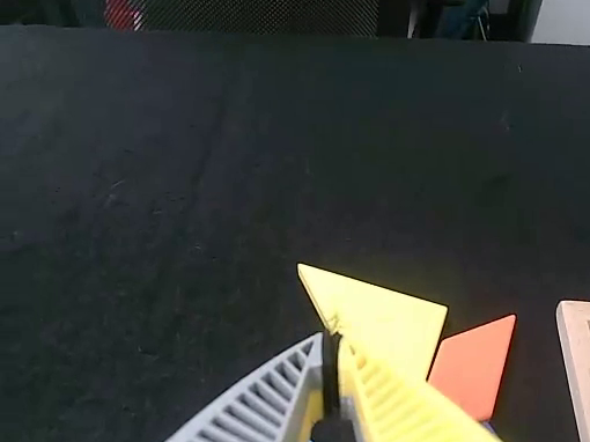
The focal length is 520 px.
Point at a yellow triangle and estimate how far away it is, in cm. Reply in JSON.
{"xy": [382, 315], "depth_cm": 22.0}
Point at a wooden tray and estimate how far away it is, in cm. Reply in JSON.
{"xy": [579, 381], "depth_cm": 19.9}
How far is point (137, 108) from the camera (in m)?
0.319
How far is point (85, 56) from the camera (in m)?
0.358
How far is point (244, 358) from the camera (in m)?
0.208
